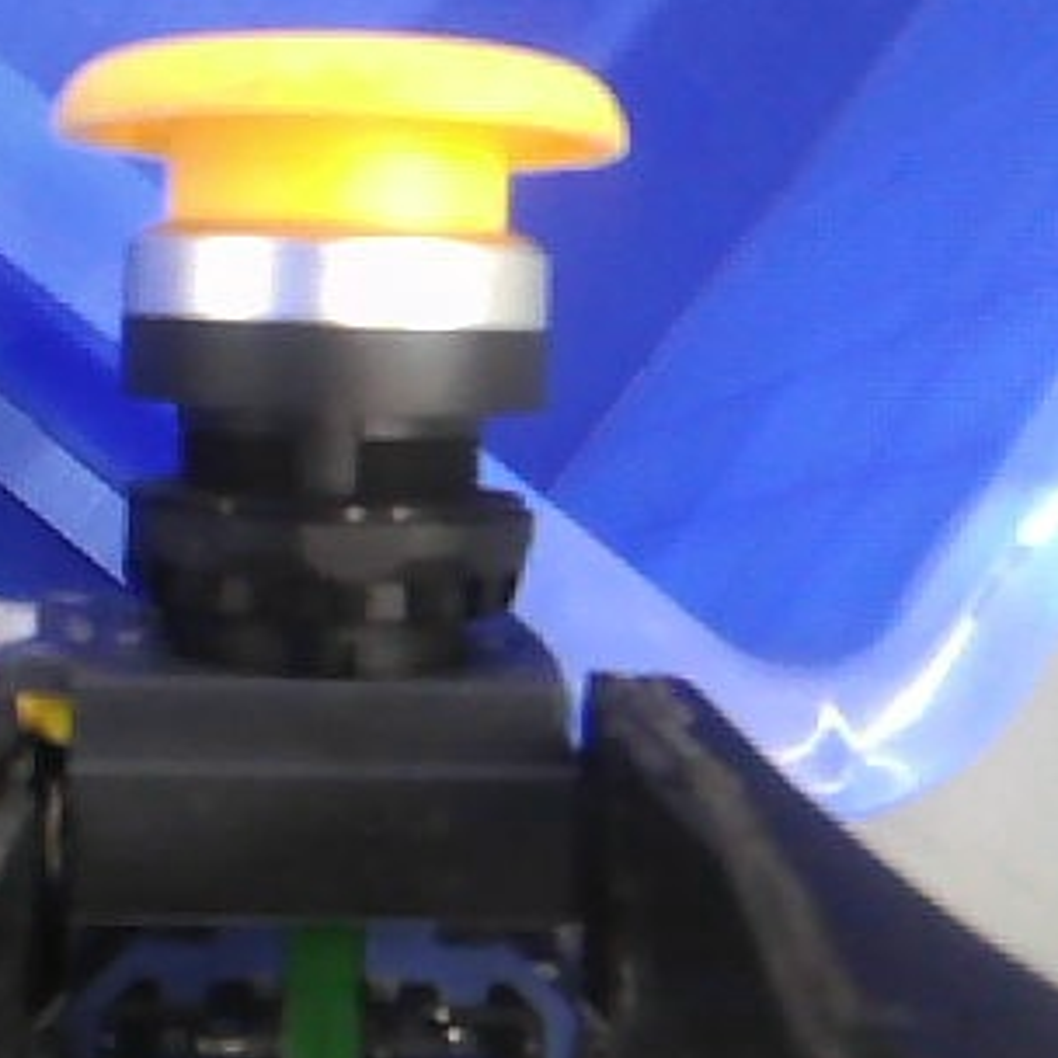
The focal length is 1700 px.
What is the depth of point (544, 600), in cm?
16.7
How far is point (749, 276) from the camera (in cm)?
34.1
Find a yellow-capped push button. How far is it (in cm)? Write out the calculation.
Location: (290, 130)
Edges: (64, 133), (624, 133)
Size in the image = 624 - 64 = 560 px
Real size ≈ 3.8 cm
Depth = focal length * real size / size in the image = 1700 * 3.8 / 560 = 11.5 cm
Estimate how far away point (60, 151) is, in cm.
16.3
